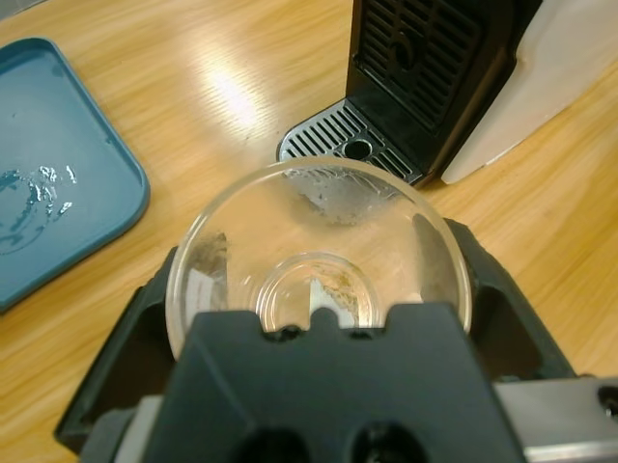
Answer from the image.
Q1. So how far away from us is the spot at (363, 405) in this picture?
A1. It's 4.3 centimeters away.

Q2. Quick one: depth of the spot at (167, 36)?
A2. 26.6 centimeters.

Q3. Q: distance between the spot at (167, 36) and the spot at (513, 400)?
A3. Around 35.9 centimeters.

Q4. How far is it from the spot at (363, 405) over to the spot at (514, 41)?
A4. My estimate is 14.0 centimeters.

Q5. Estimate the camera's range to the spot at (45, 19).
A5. The spot at (45, 19) sits about 27.3 centimeters away.

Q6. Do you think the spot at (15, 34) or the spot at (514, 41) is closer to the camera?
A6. The spot at (514, 41) is the nearer one.

